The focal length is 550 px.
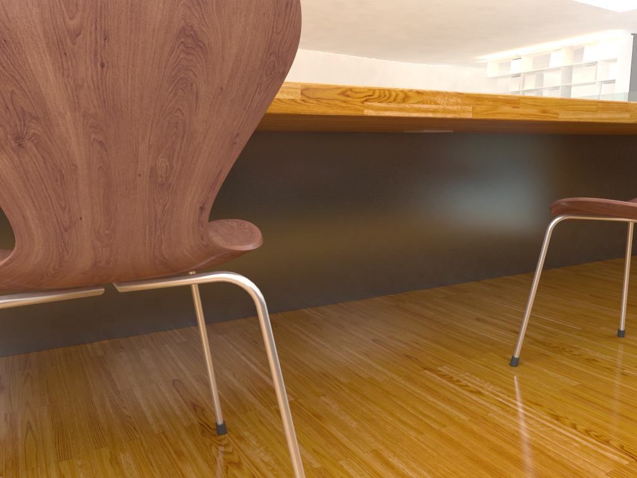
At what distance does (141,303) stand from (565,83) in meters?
10.2

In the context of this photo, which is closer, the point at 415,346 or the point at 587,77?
the point at 415,346

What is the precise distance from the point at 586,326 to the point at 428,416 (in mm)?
765

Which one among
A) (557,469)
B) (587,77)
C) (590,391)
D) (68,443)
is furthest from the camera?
(587,77)

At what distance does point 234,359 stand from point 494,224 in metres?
1.23

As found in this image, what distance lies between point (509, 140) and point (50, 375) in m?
1.73

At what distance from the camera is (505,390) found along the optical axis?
1.16 metres

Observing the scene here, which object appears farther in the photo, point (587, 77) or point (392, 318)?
point (587, 77)

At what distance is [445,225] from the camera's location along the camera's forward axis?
2.00 meters

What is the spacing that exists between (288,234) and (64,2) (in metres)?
1.26

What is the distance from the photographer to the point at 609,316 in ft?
5.46

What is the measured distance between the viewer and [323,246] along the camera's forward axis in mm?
1769

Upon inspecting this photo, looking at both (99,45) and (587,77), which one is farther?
(587,77)

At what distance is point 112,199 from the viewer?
0.53m

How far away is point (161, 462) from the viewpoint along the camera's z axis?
90cm

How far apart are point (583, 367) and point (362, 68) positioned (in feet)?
35.5

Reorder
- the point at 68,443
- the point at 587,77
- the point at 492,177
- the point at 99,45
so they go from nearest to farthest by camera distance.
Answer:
the point at 99,45, the point at 68,443, the point at 492,177, the point at 587,77

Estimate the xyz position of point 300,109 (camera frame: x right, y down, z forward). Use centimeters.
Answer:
(-3, -20, 87)

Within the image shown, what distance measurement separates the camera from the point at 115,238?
544 millimetres

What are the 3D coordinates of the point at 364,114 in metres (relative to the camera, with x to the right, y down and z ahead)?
(0.08, -0.21, 0.93)

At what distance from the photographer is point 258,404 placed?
3.61ft

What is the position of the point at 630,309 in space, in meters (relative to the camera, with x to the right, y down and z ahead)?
(0.98, 0.22, 1.73)

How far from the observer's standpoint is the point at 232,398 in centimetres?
113
